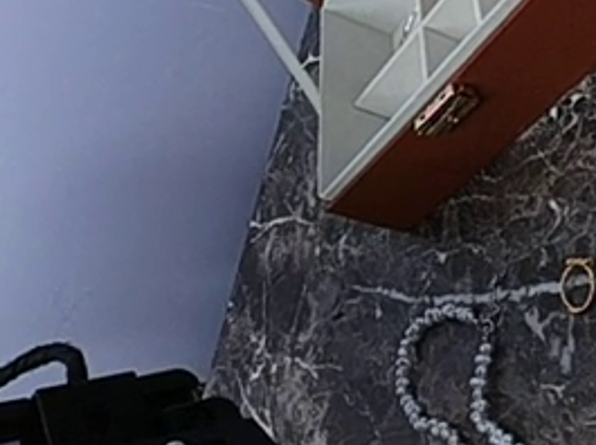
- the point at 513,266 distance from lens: 14.6 in
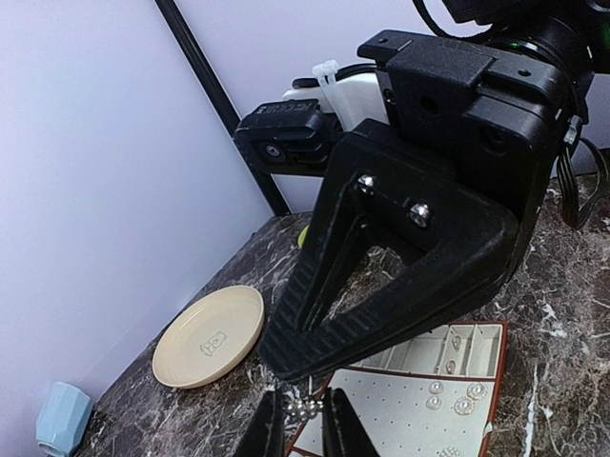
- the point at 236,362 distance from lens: 14.9 in
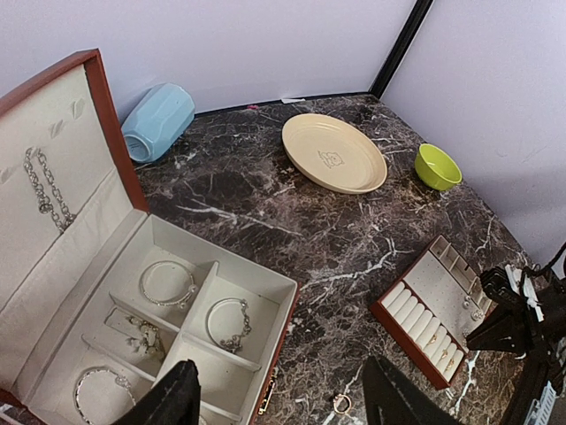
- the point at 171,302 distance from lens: 11.6 in
